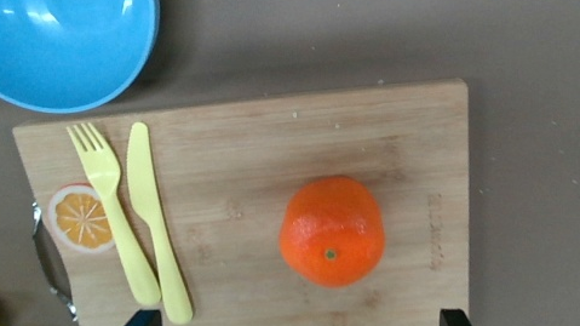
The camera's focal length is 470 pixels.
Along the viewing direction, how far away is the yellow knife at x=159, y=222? 35.6 centimeters
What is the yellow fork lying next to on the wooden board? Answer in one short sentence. The yellow fork is next to a yellow knife.
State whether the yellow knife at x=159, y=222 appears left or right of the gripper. left
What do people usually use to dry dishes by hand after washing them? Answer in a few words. A dish towel
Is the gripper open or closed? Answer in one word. Open
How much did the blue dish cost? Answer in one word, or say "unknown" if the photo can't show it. Unknown
